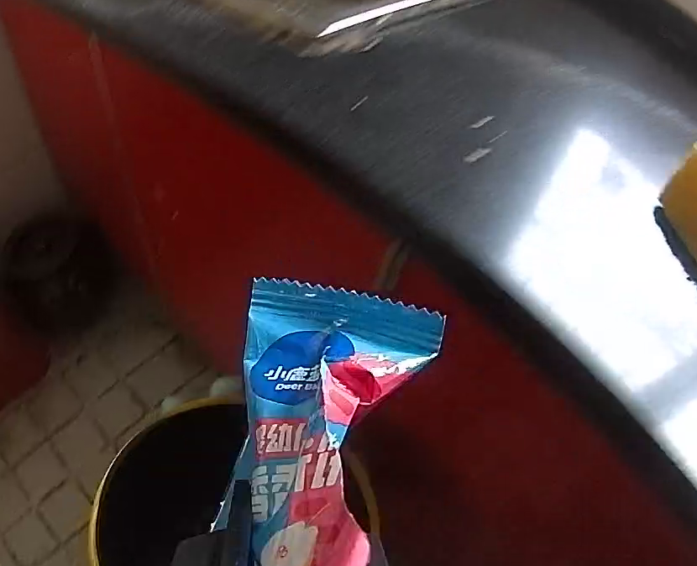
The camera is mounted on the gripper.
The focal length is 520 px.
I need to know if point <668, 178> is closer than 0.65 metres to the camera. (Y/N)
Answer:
Y.
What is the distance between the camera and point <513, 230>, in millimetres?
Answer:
I'd say 231 millimetres.
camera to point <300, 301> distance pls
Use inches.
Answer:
5.1 inches from the camera.
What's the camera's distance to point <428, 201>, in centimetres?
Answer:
About 23.3 centimetres.
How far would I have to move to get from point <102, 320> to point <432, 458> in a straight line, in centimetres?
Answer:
Roughly 81.4 centimetres.
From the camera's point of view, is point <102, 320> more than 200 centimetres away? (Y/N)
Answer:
N.
